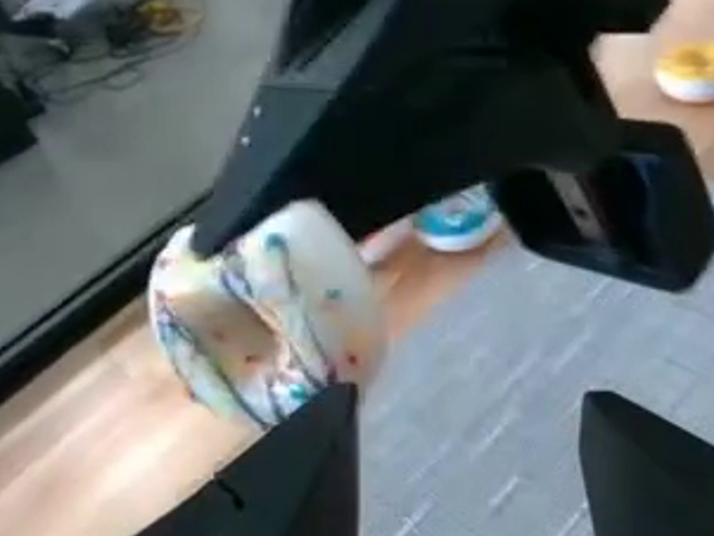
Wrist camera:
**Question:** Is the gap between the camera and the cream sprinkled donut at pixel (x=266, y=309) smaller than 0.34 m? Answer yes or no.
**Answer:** Yes.

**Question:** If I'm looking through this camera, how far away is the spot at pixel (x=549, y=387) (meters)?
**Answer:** 0.322 m.

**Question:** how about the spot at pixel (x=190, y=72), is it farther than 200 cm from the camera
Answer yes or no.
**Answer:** Yes.

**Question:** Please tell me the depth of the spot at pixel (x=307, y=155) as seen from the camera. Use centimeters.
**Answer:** 13.9 cm.

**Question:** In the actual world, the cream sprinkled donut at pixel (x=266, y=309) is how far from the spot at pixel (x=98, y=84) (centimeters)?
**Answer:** 298.5 cm.

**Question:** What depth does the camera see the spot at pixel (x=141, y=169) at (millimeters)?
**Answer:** 2365 mm.

